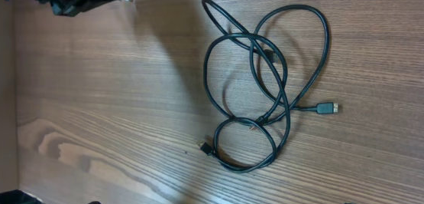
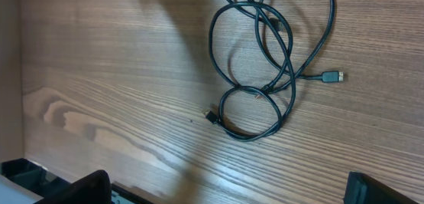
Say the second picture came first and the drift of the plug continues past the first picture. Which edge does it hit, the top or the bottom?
The bottom.
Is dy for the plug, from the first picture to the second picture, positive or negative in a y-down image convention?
Negative.
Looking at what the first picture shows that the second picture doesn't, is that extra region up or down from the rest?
Up.
